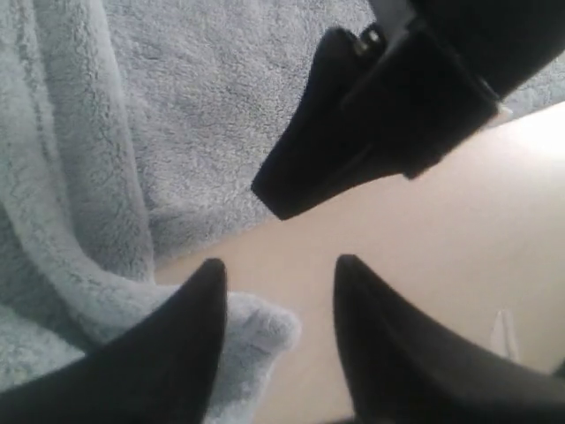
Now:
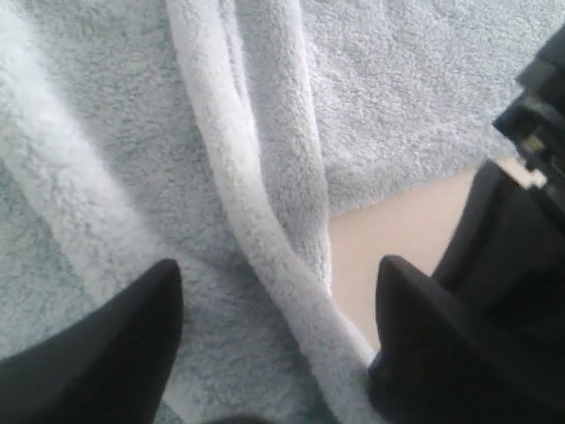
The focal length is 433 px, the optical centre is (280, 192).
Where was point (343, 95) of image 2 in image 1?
[176, 147]
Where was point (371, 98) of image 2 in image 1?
[204, 148]
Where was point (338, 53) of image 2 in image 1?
[170, 107]
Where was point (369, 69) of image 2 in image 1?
[202, 120]
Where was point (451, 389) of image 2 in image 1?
on the gripper
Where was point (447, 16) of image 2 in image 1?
[279, 67]
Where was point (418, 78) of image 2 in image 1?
[252, 126]
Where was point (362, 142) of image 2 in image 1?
[196, 190]
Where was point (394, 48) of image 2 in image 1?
[227, 99]
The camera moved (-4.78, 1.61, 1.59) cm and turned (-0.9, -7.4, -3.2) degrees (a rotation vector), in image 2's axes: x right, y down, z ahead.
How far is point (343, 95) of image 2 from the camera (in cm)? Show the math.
In image 1: (176, 147)
Lens distortion: small
With the camera's turn undone = (176, 147) rotated by (0.9, 7.4, 3.2) degrees = (236, 137)
Shift in x = 236 - 343 = -107 px
Pixels from centre = 236 - 280 = -44 px
Depth = (focal length * move right - pixels from centre * move ahead) / shift = (433 * (-4.78) - (-44) * 1.59) / (-107) = (-2069.74 - (-69.96)) / (-107) = -1999.78 / (-107) = 18.7 cm
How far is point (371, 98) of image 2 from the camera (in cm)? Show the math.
In image 1: (204, 148)
Lens distortion: small
With the camera's turn undone = (204, 148) rotated by (0.9, 7.4, 3.2) degrees = (263, 139)
Shift in x = 263 - 371 = -108 px
Pixels from centre = 263 - 280 = -17 px
Depth = (focal length * move right - pixels from centre * move ahead) / shift = (433 * (-4.78) - (-17) * 1.59) / (-108) = (-2069.74 - (-27.03)) / (-108) = -2042.71 / (-108) = 18.9 cm
